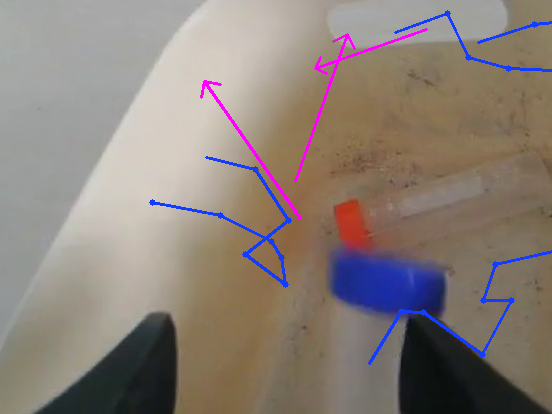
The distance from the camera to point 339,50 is 280mm.
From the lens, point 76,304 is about 217mm away.
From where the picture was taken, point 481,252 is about 275mm away.
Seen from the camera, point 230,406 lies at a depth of 277mm.
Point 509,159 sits 288mm from the camera.
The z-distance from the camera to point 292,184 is 313mm.
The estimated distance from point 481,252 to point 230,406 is 134mm.
